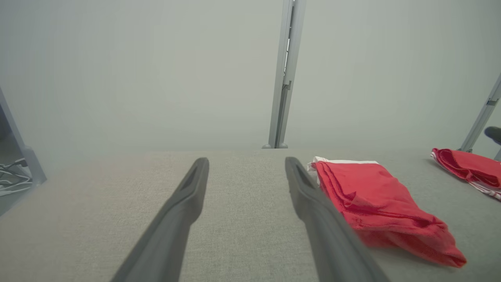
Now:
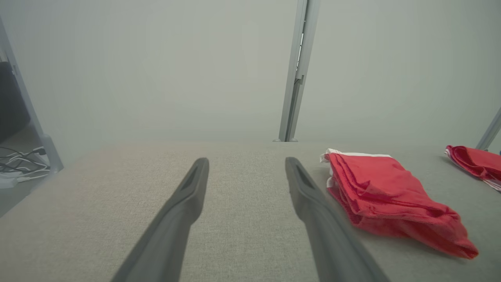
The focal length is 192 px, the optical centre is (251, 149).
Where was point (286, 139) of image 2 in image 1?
[276, 145]
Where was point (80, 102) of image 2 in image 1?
[62, 112]
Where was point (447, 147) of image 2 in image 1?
[433, 150]
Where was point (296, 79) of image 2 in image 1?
[284, 84]
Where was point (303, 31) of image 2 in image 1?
[289, 37]
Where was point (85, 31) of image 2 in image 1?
[66, 39]
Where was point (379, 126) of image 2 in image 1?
[367, 129]
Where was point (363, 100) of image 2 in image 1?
[351, 104]
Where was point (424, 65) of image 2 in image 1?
[409, 69]
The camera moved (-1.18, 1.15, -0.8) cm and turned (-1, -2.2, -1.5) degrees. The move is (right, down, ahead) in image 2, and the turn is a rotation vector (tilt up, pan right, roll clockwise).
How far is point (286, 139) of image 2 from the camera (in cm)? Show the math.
In image 1: (276, 145)
Lens distortion: small
With the camera's turn undone = (276, 145) rotated by (1, 2.2, 1.5) degrees = (284, 142)
Parallax in y = 142 - 139 = 3 px, too small to triangulate
Depth ≈ 85.2 cm
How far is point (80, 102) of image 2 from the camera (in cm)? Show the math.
In image 1: (62, 112)
Lens distortion: too large to triangulate
Depth ≈ 68.5 cm
